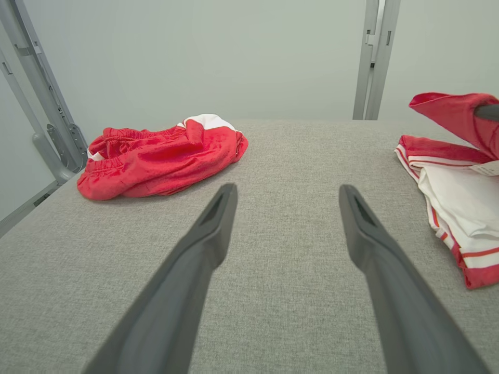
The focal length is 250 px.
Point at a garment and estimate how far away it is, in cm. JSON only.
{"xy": [145, 162], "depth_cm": 28.9}
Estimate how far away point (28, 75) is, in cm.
75.2
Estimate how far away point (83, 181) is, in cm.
33.0
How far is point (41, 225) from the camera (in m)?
0.286
